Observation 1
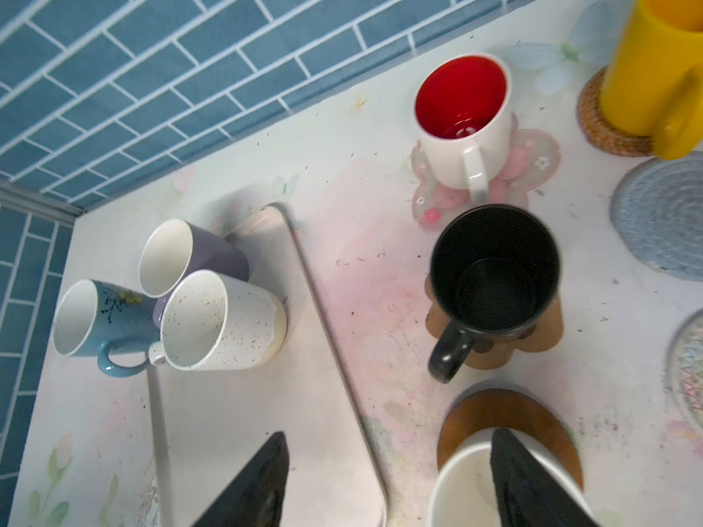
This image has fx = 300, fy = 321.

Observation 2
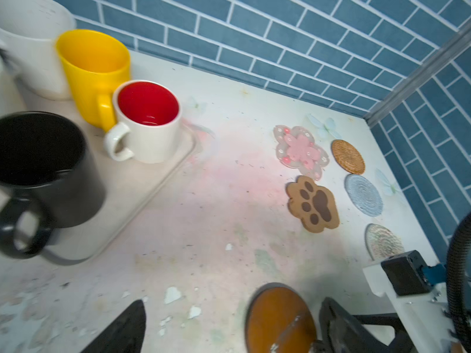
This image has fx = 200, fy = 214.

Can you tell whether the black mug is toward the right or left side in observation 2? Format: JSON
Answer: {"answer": "left"}
